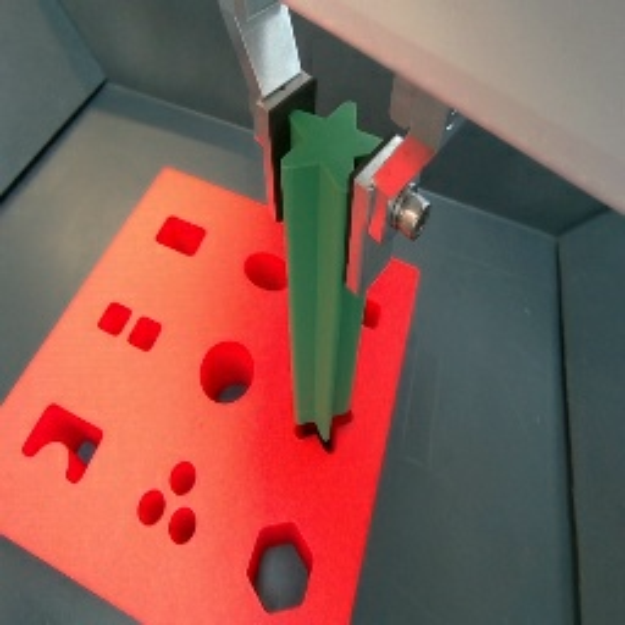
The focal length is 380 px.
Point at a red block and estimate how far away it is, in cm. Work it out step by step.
Pixel: (150, 450)
Opposite edges: (27, 370), (384, 441)
Apparent span = sqrt((384 - 27)**2 + (441 - 370)**2) = 364 px
Physical span ~ 23.5 cm
Depth = focal length * physical span / apparent span = 380 * 23.5 / 364 = 24.5 cm
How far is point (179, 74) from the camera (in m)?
0.426
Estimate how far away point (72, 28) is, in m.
0.439
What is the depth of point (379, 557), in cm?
25.5
